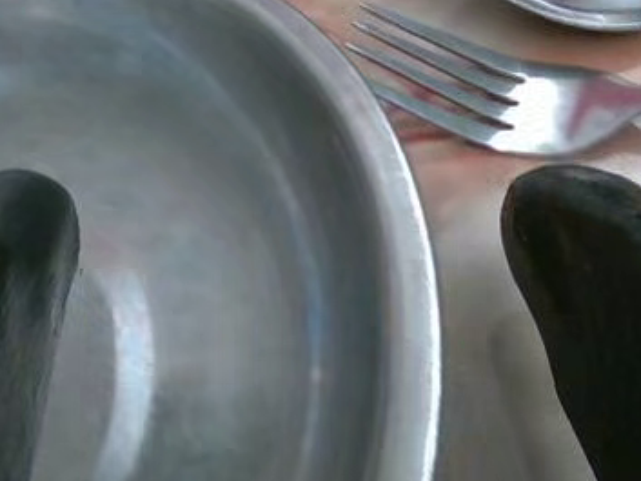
The fork near (527, 100) vs pixel (6, 240), which is nearer the lens? Pixel (6, 240) is closer to the camera.
Where along the depth axis is pixel (409, 376), counting from the camera (millimeters)? 79 mm.
Pixel (33, 294) or pixel (17, 95), farther from camera? Pixel (17, 95) is further away.
Need depth of pixel (131, 382) from the camera. Report lengths in millimeters. Somewhere near 115 mm.
